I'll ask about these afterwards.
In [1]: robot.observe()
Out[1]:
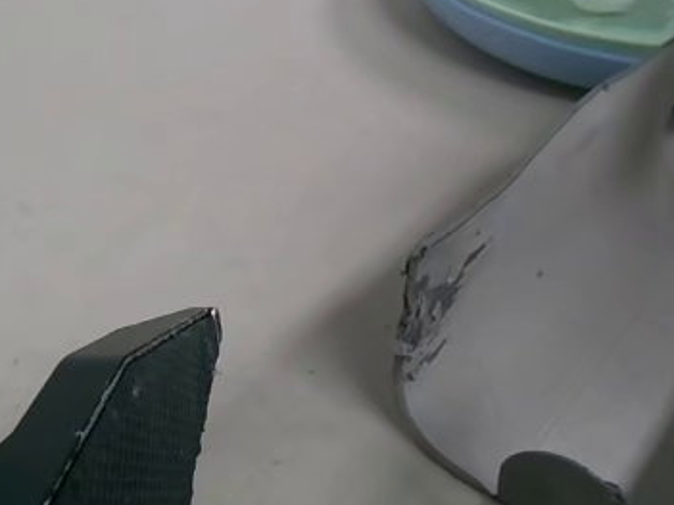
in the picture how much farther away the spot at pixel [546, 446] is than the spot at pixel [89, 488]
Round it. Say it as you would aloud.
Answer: ten centimetres
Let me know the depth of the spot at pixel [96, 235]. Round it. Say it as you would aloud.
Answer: twenty-one centimetres
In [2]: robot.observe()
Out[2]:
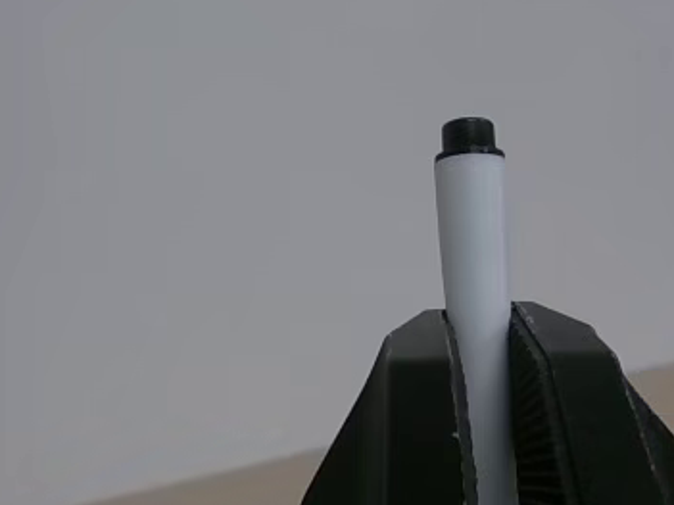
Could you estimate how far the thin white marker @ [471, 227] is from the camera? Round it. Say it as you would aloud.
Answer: nine centimetres
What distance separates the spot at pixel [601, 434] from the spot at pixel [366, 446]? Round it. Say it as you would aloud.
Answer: two centimetres
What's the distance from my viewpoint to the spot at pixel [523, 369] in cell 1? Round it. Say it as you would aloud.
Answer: eighteen centimetres
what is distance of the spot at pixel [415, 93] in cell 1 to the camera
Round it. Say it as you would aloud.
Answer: twenty-eight centimetres
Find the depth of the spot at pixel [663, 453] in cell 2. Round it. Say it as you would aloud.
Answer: six centimetres
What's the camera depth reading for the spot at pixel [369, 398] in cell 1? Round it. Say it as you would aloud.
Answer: seventeen centimetres
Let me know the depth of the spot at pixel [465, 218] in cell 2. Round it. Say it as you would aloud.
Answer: nine centimetres
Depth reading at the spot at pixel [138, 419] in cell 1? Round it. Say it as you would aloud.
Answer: eight centimetres
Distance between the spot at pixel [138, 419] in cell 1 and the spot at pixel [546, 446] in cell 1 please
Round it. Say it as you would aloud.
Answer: eleven centimetres
